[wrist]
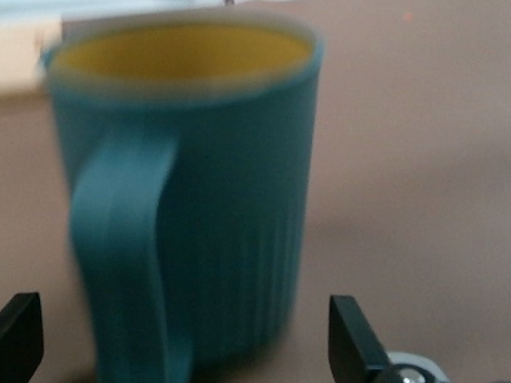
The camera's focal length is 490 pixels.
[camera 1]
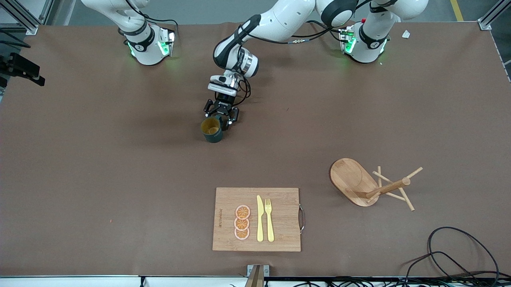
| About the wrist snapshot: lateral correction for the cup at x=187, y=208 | 0.003m to the right |
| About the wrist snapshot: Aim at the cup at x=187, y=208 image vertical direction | up |
